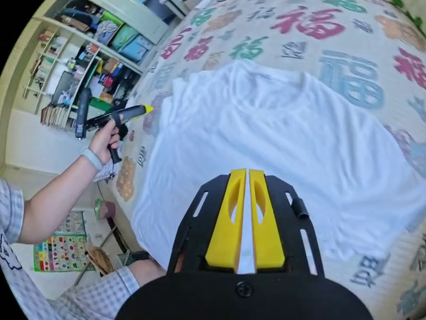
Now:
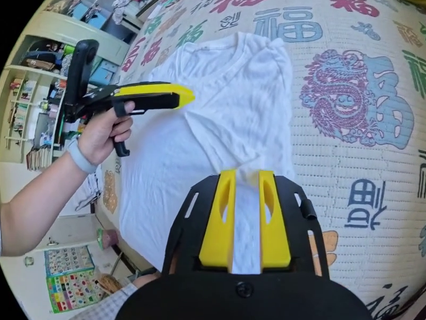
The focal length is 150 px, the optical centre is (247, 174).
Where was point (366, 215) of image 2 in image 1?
[367, 276]
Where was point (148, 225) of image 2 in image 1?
[167, 231]
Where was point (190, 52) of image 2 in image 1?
[248, 72]
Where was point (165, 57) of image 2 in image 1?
[216, 63]
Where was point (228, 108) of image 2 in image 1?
[283, 156]
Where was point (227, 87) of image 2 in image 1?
[287, 134]
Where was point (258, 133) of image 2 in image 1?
[306, 192]
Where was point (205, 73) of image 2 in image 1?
[263, 106]
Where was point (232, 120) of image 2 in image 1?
[285, 170]
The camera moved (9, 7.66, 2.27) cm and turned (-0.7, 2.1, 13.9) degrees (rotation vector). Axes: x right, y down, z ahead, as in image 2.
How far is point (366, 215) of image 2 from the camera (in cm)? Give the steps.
Same point in image 1: (367, 276)
Lens distortion: too large to triangulate
Depth by eye ≈ 19.6 cm
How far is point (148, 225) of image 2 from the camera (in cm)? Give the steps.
Same point in image 1: (167, 231)
Lens distortion: too large to triangulate
Depth by eye ≈ 40.6 cm
